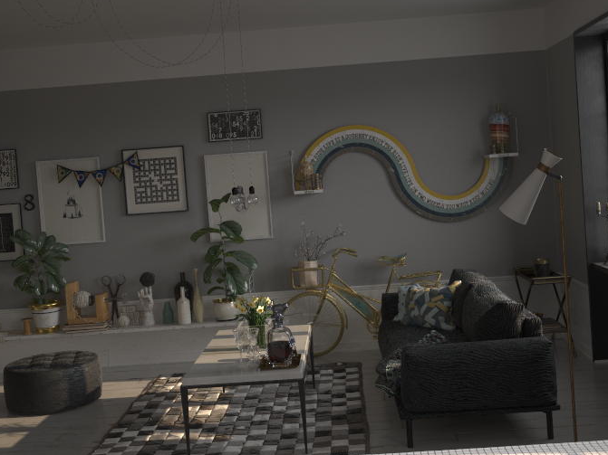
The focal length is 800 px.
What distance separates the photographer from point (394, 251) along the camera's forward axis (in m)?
7.36

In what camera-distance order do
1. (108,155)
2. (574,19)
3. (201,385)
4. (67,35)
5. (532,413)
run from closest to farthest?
(201,385)
(532,413)
(574,19)
(67,35)
(108,155)

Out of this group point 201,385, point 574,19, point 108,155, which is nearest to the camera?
point 201,385

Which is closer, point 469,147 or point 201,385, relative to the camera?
point 201,385

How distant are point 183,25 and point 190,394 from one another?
308 centimetres

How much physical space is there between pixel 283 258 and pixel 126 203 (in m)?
1.53

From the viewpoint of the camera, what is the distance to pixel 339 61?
7.26 m

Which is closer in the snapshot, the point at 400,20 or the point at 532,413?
the point at 532,413

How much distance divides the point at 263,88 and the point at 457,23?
1855 mm

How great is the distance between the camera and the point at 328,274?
24.3 feet

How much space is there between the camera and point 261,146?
7.34 m

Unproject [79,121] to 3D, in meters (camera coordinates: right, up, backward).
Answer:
(-2.07, 0.98, -7.40)

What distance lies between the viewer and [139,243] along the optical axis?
24.5ft

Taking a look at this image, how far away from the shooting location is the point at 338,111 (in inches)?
287

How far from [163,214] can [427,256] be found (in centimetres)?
246

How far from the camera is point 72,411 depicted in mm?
6109

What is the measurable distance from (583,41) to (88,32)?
4080 millimetres

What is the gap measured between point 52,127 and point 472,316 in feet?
14.2

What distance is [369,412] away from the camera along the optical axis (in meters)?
5.50

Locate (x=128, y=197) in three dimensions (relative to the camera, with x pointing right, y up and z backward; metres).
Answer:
(-1.62, 0.28, -7.41)

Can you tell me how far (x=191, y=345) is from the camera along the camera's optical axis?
750 cm

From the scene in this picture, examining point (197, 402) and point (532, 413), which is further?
point (197, 402)

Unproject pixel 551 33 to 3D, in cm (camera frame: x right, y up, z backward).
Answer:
(217, 171, -695)
